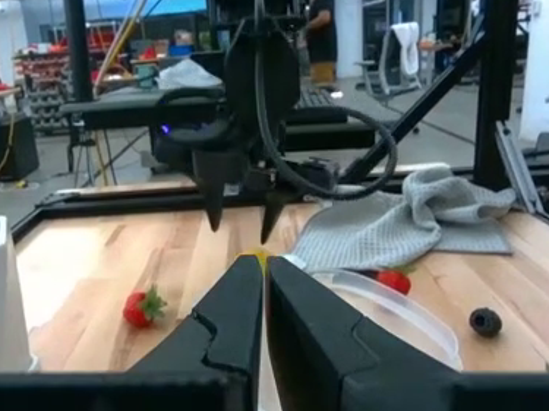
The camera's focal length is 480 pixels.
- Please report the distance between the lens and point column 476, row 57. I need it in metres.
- Point column 476, row 57 sits about 0.736 meters away.
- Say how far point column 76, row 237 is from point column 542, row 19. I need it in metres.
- Around 3.601 meters, point to point.
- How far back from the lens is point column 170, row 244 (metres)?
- 0.644 meters.
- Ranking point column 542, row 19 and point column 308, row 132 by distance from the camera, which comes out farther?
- Point column 542, row 19, by depth.
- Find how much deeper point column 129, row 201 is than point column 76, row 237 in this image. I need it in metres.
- Around 0.116 meters, I think.
